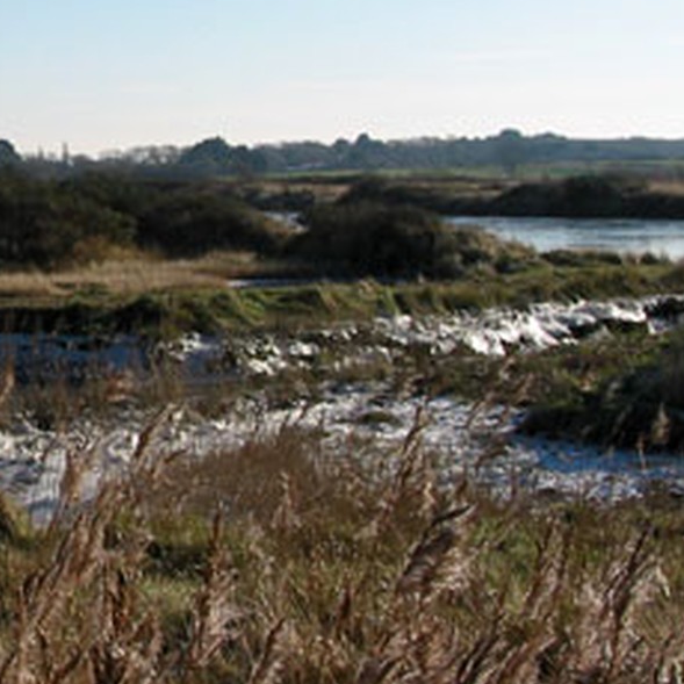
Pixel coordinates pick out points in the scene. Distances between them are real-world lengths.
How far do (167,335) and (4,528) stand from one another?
11.5m

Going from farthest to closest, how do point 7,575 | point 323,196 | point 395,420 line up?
1. point 323,196
2. point 395,420
3. point 7,575

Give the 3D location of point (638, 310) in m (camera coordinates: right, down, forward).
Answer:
(4.86, -0.51, 25.15)

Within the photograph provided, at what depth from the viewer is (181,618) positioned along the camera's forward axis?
5.81m

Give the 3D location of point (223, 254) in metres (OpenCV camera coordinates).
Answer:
(-2.55, -1.88, 32.66)

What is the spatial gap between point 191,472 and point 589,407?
17.6 feet

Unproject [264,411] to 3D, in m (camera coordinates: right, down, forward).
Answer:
(-0.62, 0.55, 12.04)

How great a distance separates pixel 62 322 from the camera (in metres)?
19.2

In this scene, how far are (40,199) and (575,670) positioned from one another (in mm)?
31777

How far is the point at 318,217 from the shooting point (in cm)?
3365

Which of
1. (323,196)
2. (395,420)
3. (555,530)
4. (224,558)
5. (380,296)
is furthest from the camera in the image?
(323,196)

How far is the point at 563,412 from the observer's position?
12.9 meters

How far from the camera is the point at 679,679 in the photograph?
341cm

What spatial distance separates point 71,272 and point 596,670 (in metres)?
27.2

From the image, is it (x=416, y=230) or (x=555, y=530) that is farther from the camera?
(x=416, y=230)

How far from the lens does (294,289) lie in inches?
944

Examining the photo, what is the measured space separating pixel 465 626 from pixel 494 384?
110 centimetres

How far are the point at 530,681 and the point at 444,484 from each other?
6.03 meters

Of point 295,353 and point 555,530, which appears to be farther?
point 295,353

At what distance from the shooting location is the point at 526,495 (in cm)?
663

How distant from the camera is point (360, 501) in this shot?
674 centimetres

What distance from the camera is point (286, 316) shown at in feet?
71.4

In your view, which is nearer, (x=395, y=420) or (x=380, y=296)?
(x=395, y=420)
